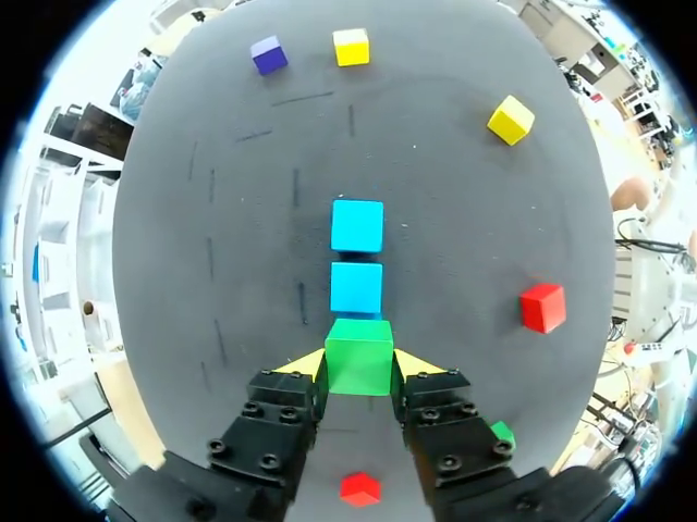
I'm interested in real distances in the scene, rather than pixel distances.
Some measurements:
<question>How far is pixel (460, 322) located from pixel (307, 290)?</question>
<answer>roughly 4.7 inches</answer>
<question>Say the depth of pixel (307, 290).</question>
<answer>roughly 6.5 inches</answer>
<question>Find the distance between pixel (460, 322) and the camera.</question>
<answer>roughly 6.4 inches</answer>
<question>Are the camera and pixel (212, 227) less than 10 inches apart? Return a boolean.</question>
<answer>true</answer>
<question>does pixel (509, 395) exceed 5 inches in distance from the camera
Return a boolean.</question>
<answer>true</answer>
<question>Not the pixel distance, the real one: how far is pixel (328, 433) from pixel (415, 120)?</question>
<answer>roughly 11.3 inches</answer>
